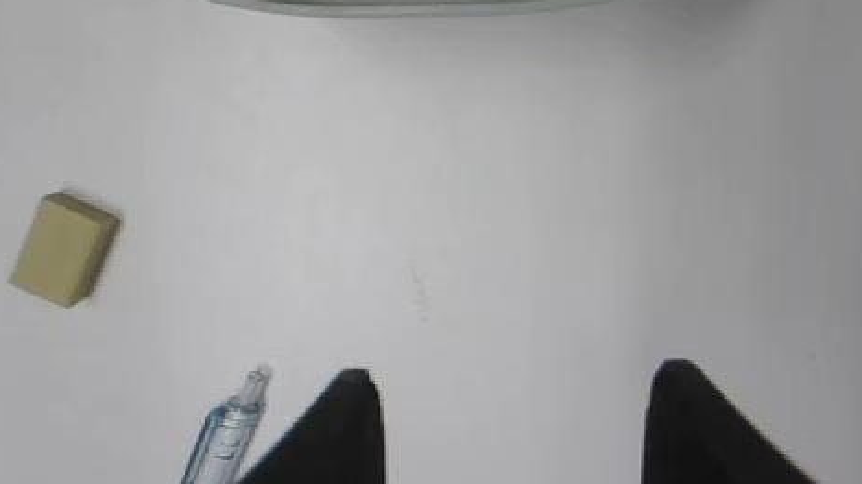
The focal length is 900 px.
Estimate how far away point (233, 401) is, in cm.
30.8
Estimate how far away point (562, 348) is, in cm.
30.8
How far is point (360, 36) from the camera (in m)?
0.28
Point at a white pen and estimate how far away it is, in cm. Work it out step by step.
Pixel: (227, 431)
Edges: (198, 439), (243, 458)
Span in the image = sqrt((243 - 198)^2 + (458 - 439)^2) = 49 px
True span ≈ 1.6 cm
Depth = focal length * true span / span in the image = 900 * 1.6 / 49 = 29.4 cm
